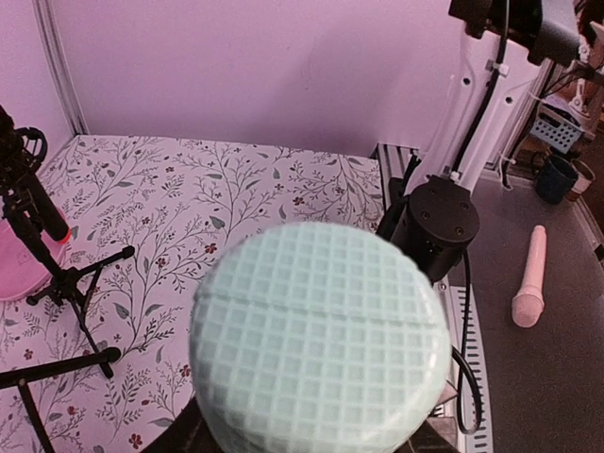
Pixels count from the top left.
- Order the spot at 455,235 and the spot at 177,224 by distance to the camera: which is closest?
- the spot at 455,235
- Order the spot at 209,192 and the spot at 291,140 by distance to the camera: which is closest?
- the spot at 209,192
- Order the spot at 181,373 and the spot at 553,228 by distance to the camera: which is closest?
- the spot at 181,373
